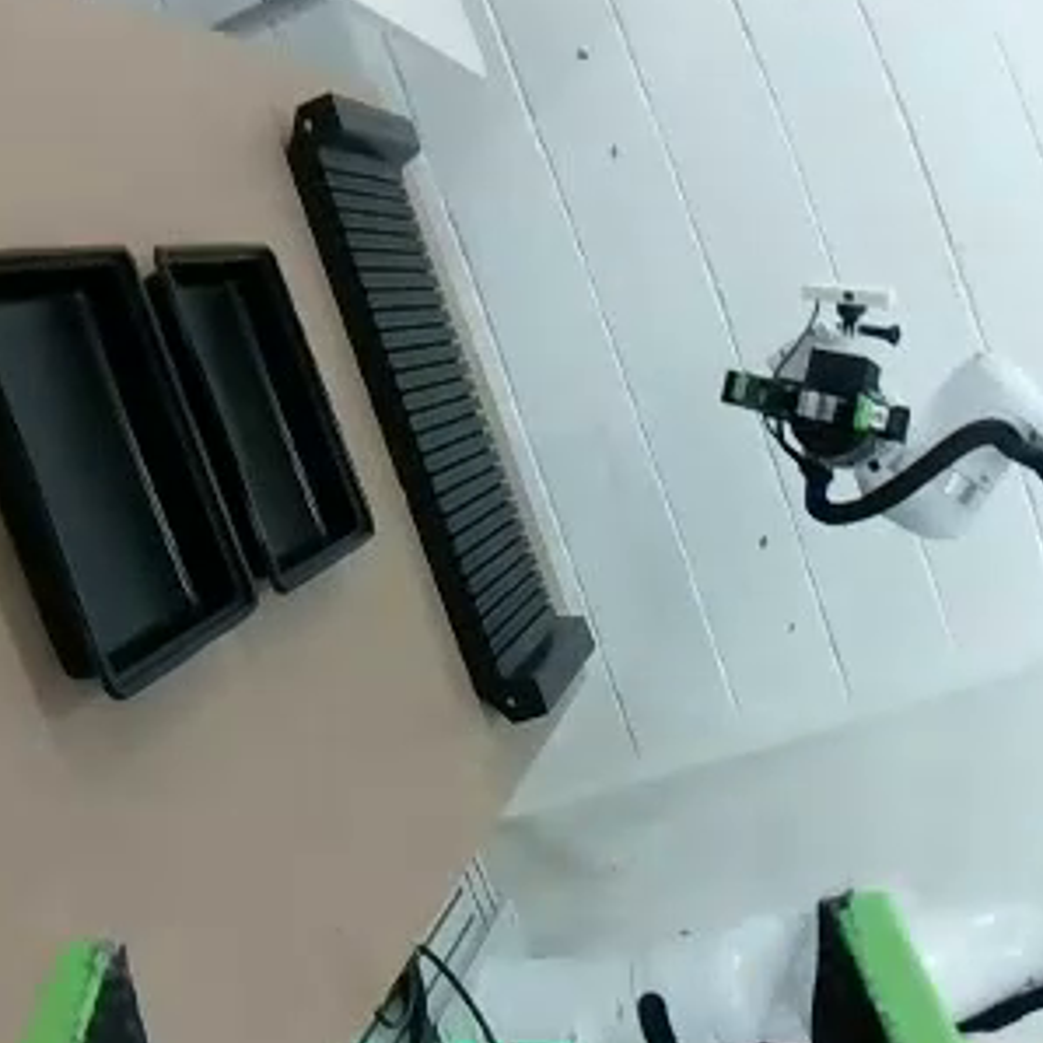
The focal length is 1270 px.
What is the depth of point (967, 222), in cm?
189.1
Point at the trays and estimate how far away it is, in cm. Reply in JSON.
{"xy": [92, 467], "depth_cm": 54.6}
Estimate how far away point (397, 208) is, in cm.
98.9
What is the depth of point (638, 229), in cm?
201.5
